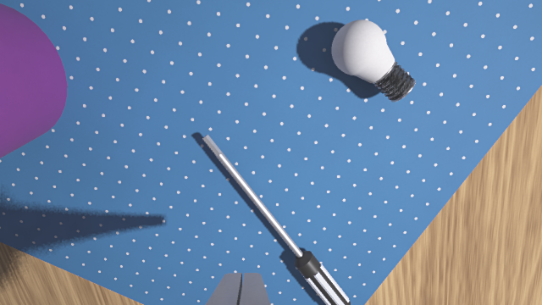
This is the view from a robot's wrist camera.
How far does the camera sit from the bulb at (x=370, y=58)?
approximately 4.3 in

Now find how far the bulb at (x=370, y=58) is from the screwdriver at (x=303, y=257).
approximately 3.7 in

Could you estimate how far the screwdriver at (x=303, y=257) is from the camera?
approximately 5.8 in

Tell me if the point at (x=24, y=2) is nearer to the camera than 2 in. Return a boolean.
false

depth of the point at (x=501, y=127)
approximately 5.3 in

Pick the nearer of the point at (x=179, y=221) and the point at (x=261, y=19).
the point at (x=261, y=19)

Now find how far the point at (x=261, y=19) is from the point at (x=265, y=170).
approximately 2.5 in

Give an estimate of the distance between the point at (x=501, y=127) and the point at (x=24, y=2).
approximately 8.1 in

